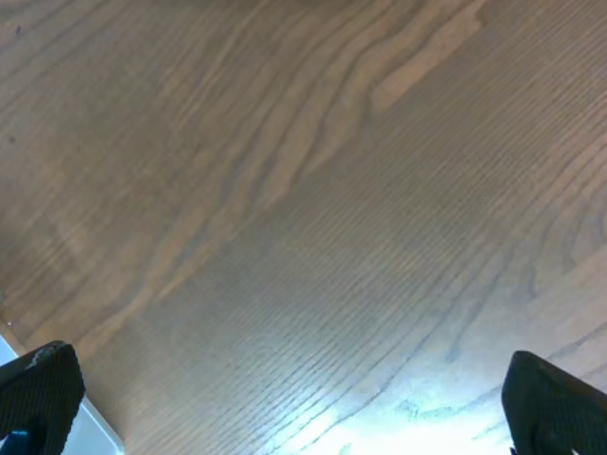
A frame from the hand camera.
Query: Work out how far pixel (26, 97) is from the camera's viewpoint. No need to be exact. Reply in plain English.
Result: Pixel (26, 97) sits about 34 cm away.
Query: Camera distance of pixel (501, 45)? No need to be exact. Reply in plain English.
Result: 32 cm.
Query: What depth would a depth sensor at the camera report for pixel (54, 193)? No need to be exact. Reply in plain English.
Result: Depth: 34 cm.
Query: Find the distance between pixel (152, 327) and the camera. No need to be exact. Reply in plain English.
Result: Roughly 35 cm.
